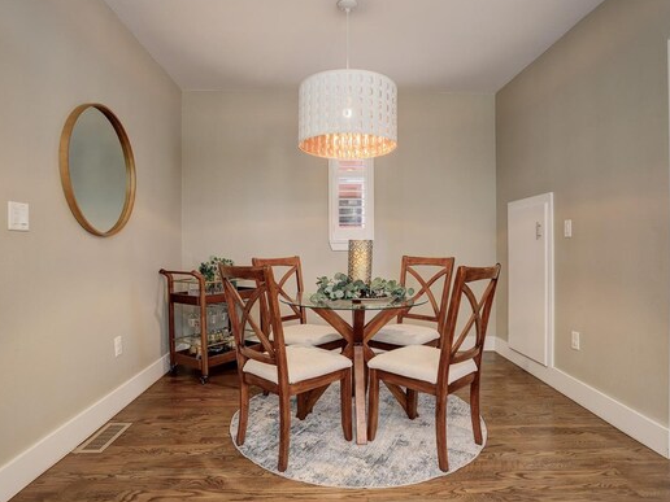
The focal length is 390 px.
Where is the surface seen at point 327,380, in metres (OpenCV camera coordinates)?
(-0.03, 0.64, 1.96)

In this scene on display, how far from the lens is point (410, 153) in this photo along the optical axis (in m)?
3.74

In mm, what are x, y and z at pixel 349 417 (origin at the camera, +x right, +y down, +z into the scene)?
(80, 858, 2050)

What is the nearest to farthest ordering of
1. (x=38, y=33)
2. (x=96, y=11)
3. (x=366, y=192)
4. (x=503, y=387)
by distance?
(x=38, y=33) < (x=96, y=11) < (x=503, y=387) < (x=366, y=192)

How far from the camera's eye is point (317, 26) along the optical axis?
256 cm

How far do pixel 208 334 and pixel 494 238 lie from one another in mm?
2727

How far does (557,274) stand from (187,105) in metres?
3.44

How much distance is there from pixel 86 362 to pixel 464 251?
308 centimetres

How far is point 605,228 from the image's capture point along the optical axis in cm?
228

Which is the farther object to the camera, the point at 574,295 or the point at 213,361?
the point at 213,361

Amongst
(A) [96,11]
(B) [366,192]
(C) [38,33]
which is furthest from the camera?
(B) [366,192]

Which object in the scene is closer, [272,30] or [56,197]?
[56,197]

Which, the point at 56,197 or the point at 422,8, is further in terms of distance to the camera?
the point at 422,8

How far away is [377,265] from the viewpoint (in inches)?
147

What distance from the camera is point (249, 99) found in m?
3.70

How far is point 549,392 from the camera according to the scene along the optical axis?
271cm

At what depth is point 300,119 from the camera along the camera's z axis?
7.09 ft

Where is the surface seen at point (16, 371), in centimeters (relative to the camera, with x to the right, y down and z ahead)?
(-135, 51, 172)

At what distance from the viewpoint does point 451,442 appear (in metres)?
2.04

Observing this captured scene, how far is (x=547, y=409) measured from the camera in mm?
2439

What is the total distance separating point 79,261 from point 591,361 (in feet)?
9.96

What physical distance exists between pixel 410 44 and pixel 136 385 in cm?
306

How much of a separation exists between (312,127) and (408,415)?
67.8 inches
